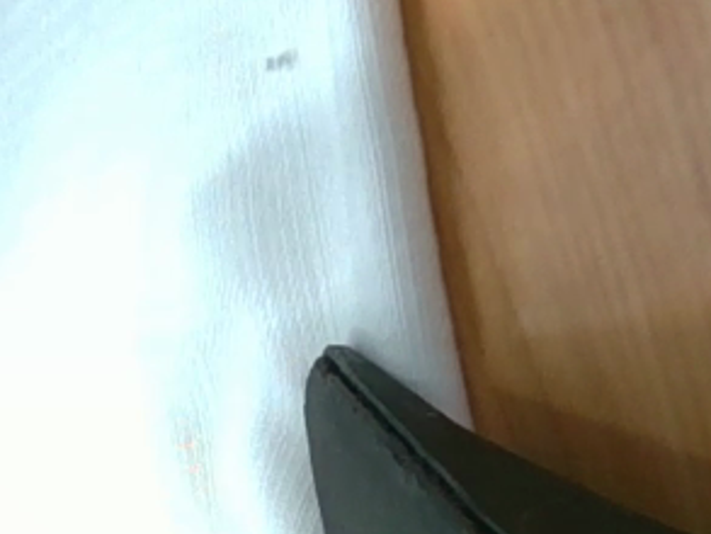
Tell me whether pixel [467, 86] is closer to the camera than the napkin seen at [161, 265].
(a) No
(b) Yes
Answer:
b
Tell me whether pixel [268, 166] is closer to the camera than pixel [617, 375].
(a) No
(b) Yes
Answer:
a
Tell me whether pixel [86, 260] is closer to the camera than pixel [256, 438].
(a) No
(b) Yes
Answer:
a
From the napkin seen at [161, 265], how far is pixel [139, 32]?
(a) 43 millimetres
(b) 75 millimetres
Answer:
a
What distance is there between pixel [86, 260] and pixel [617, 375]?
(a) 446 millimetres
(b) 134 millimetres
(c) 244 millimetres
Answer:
b
